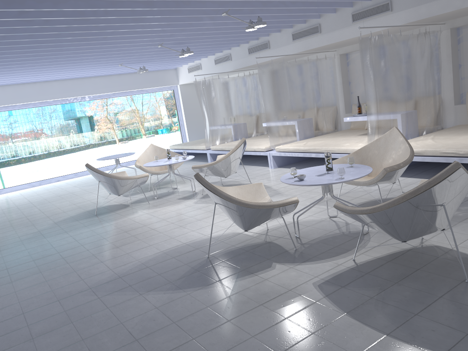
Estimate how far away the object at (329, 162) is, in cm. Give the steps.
Edges: (327, 151), (329, 172)
True span ≈ 18.4 cm
Span in pixels = √((329 − 327)² + (172 − 151)²) = 21 px
Focal length ≈ 410 px
Distance from the camera = focal length × true span / span in pixels = 410 × 18.4 / 21 = 359.2 cm
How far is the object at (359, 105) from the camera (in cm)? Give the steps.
Edges: (359, 96), (359, 114)
True span ≈ 30.6 cm
Span in pixels = 114 − 96 = 18 px
Distance from the camera = focal length × true span / span in pixels = 410 × 30.6 / 18 = 697.0 cm
